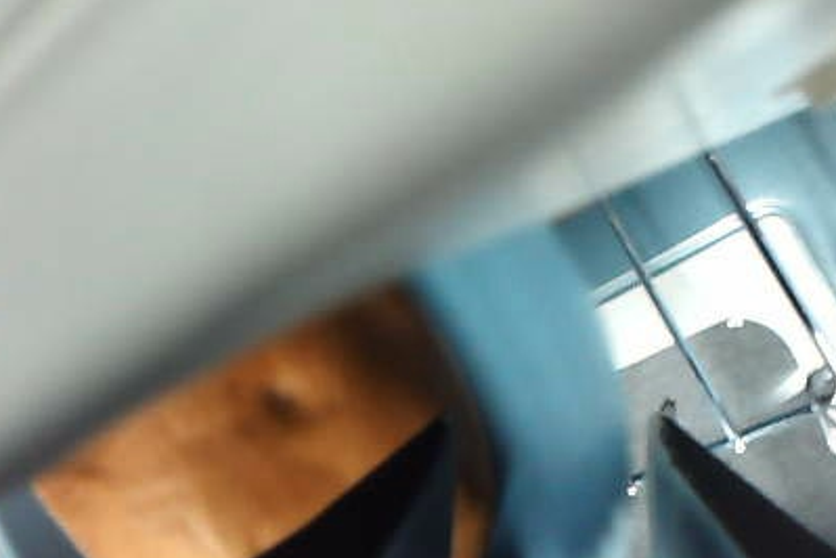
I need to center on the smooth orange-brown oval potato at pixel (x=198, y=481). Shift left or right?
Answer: Left, no doubt.
